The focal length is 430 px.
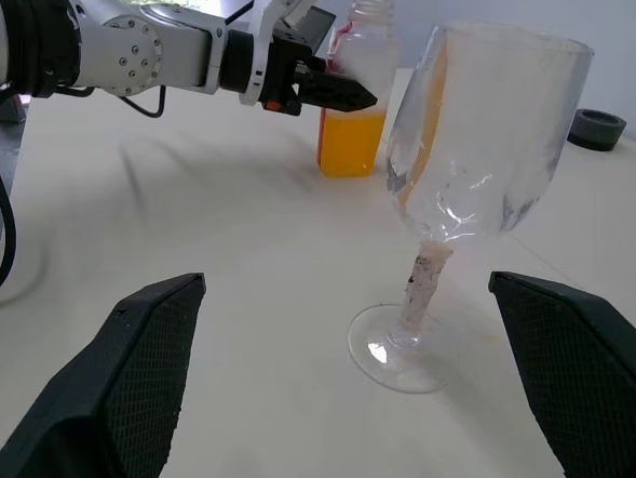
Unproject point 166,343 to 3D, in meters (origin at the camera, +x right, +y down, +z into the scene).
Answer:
(-0.028, 0.019, 0.077)

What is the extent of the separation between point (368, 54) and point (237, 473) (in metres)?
0.32

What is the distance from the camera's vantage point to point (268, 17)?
1.095 feet

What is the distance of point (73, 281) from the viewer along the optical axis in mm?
271

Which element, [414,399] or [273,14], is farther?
[273,14]

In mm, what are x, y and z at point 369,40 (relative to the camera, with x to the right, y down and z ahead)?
(42, -163, 355)

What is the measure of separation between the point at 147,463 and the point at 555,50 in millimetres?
157

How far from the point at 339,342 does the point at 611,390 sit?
0.19m

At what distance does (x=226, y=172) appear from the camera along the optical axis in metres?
0.40

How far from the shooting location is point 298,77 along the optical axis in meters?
0.36

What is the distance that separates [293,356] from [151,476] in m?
0.17

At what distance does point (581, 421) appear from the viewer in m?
0.07

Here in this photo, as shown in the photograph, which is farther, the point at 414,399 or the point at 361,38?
the point at 361,38

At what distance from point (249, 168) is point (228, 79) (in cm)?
8.7

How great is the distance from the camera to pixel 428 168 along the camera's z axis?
0.17 m

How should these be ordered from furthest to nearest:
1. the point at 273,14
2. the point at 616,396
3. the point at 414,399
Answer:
the point at 273,14
the point at 414,399
the point at 616,396

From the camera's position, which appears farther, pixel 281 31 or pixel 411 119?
pixel 281 31

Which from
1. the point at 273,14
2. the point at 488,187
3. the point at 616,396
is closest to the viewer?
the point at 616,396

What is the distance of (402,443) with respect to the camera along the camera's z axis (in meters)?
0.20

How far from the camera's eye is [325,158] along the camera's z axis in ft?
1.34

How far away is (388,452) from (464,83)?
0.537 ft

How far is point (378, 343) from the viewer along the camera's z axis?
25.4cm

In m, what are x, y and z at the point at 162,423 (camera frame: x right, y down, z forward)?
(-0.027, 0.032, 0.073)
